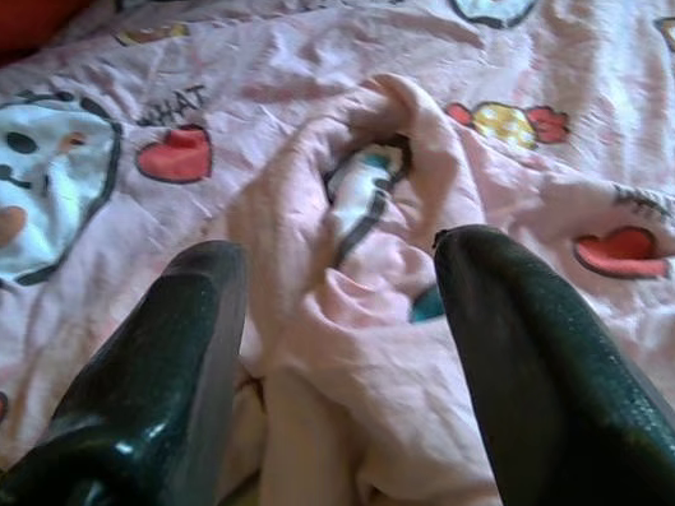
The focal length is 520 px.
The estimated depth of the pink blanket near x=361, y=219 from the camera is 29.7 centimetres.
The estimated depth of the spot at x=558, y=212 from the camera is 36.5 centimetres.
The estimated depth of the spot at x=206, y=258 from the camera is 8.3 centimetres.
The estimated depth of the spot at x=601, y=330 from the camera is 6.4 centimetres.
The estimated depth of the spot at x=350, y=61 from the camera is 48.5 centimetres.
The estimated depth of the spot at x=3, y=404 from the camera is 29.7 centimetres.
